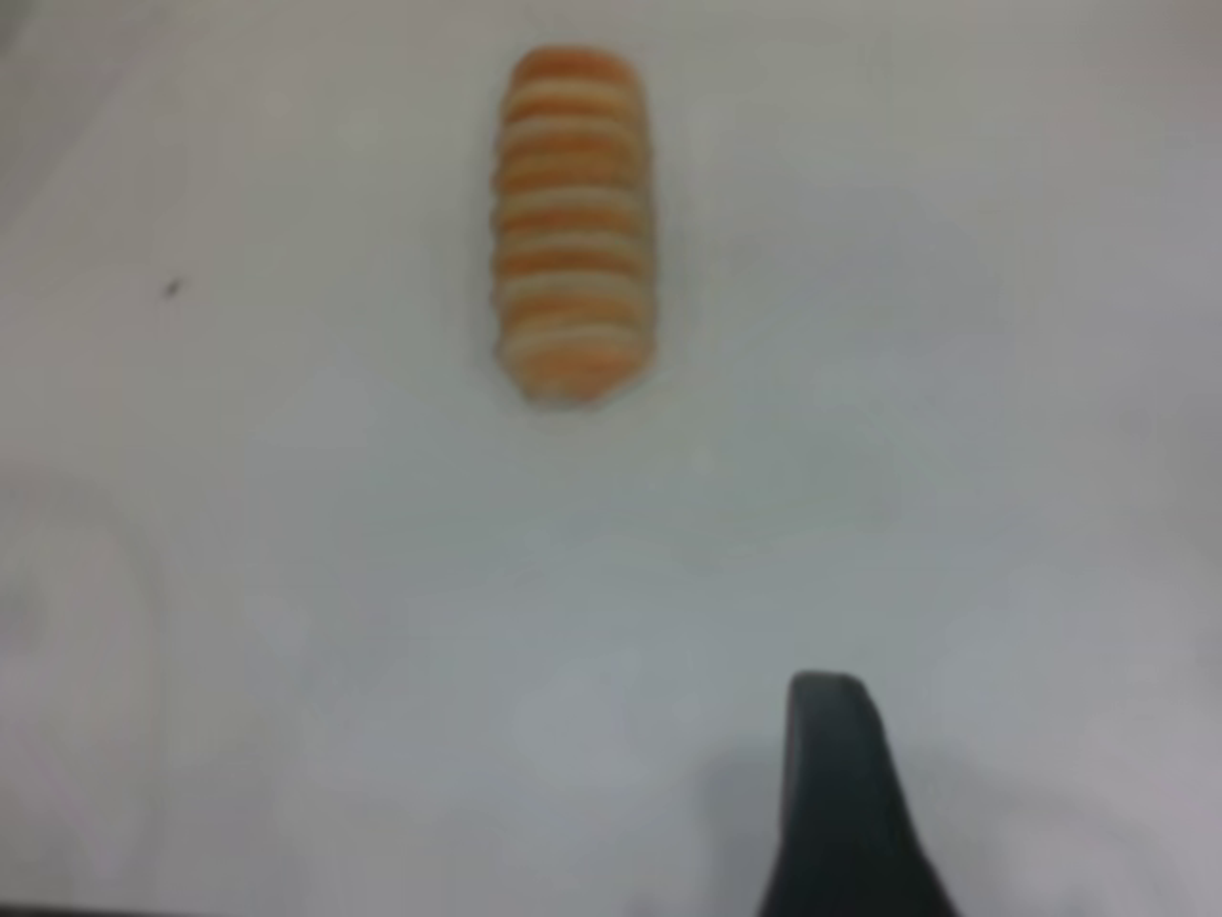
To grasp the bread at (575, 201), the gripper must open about 6 centimetres.
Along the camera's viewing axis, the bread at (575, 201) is 44 centimetres out.
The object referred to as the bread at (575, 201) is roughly 14 centimetres long.
